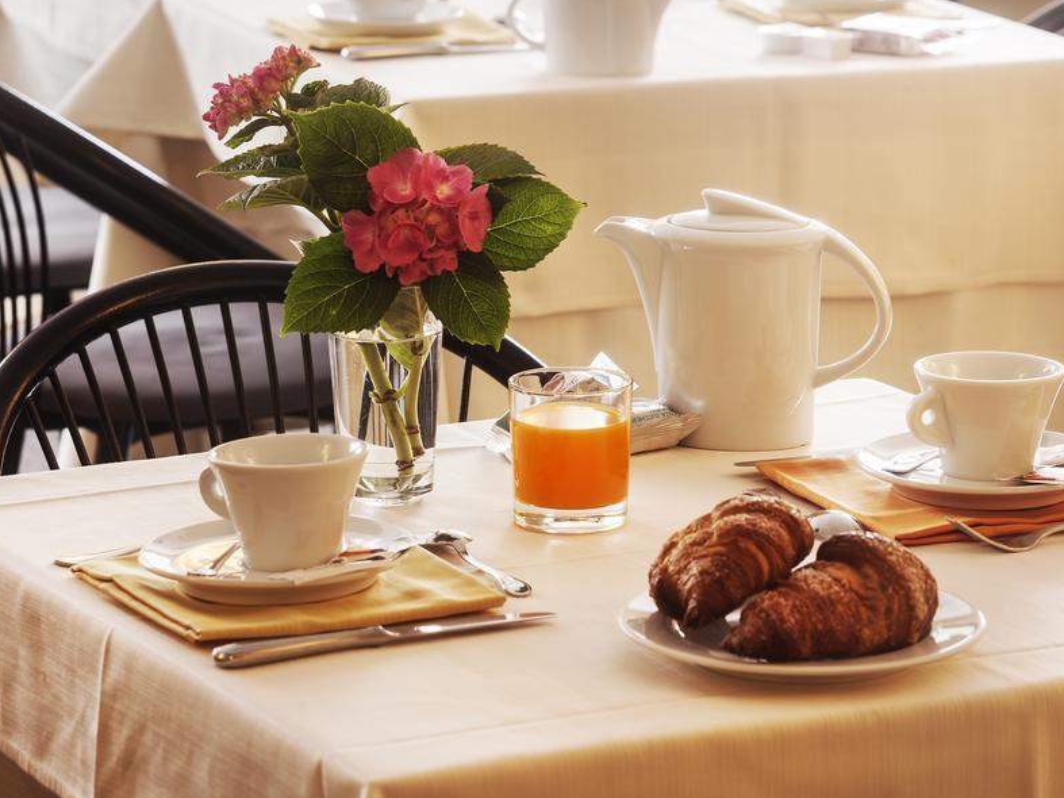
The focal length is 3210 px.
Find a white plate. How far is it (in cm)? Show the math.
Position in the image: (710, 637)
Endpoints: (622, 629), (971, 643)
Apparent size = sqrt((971 - 622)^2 + (643 - 629)^2) = 349 px
True size ≈ 18.8 cm
Depth = focal length * true size / apparent size = 3210 * 18.8 / 349 = 172.9 cm
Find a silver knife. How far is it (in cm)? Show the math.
Position in the image: (363, 639)
Endpoints: (211, 655), (552, 614)
Apparent size = sqrt((552 - 211)^2 + (655 - 614)^2) = 343 px
True size ≈ 18.7 cm
Depth = focal length * true size / apparent size = 3210 * 18.7 / 343 = 175.0 cm
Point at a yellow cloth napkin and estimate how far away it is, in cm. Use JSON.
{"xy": [933, 521], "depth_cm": 195.3}
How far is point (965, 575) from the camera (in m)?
1.880
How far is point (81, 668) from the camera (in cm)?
181.2
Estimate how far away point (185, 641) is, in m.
1.769
